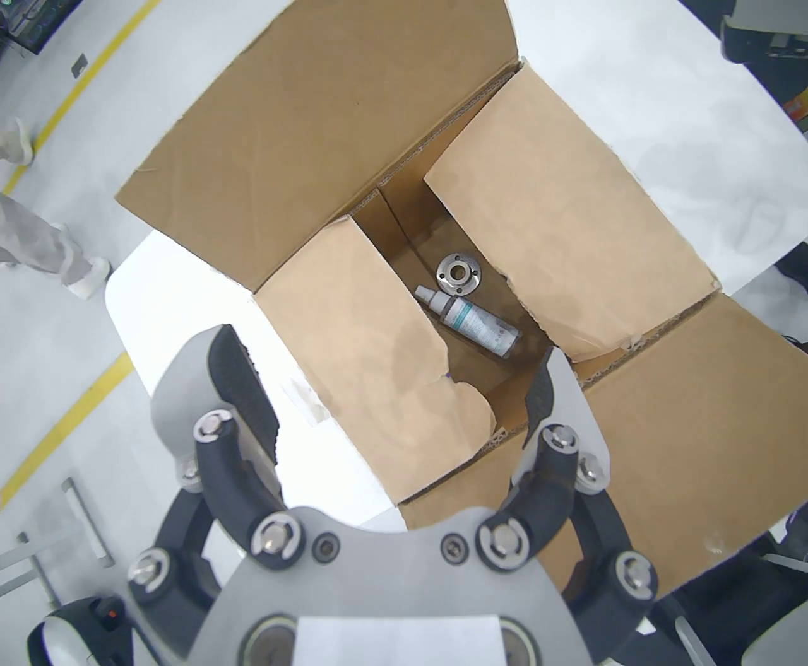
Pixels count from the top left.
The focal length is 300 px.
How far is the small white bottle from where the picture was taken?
0.361 metres
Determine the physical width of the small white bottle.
0.040 metres
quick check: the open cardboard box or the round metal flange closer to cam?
the open cardboard box
